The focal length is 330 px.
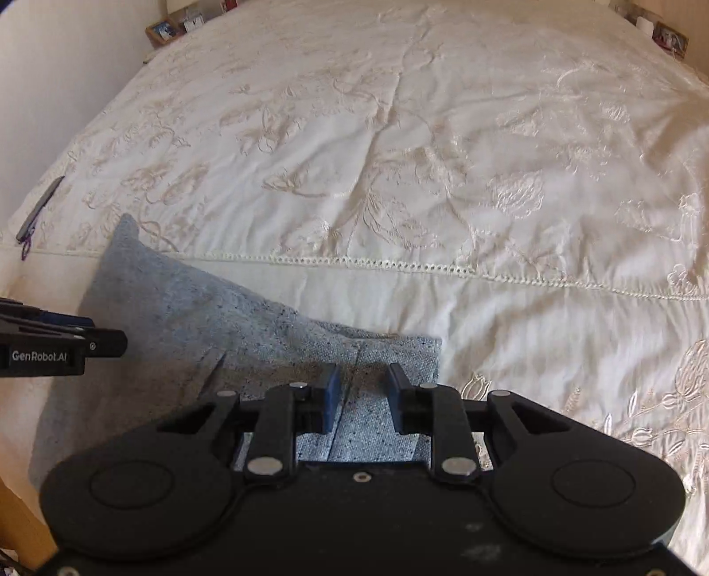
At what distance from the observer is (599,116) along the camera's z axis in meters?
0.31

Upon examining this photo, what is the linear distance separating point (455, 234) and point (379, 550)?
225mm

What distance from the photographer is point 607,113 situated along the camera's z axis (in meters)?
0.31

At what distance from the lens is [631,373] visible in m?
0.17

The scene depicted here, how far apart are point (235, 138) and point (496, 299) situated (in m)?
0.33

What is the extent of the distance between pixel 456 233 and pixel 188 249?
0.23 metres

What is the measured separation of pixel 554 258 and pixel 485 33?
0.56 metres

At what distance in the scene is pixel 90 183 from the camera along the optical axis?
36.7 cm

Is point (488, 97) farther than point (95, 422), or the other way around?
point (488, 97)

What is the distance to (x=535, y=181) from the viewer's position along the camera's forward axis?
25.9cm

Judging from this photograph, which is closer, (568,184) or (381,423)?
(381,423)

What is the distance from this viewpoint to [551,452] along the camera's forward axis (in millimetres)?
55

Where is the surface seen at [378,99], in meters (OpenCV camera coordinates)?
(0.017, -0.228, 0.344)

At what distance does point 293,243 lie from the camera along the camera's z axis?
0.25 meters

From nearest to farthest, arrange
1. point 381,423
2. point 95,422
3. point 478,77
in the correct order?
1. point 381,423
2. point 95,422
3. point 478,77

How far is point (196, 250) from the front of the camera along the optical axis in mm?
261

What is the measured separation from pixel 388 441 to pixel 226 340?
0.10 meters

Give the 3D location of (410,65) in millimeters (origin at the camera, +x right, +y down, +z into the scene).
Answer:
(67, -323, 389)

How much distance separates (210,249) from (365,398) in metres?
0.19

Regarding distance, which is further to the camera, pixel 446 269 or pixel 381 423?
pixel 446 269

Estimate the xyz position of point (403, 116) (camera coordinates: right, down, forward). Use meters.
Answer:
(0.042, -0.190, 0.320)

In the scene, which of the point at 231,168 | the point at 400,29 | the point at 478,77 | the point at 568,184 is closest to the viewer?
the point at 568,184

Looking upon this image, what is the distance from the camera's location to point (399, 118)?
31.8cm
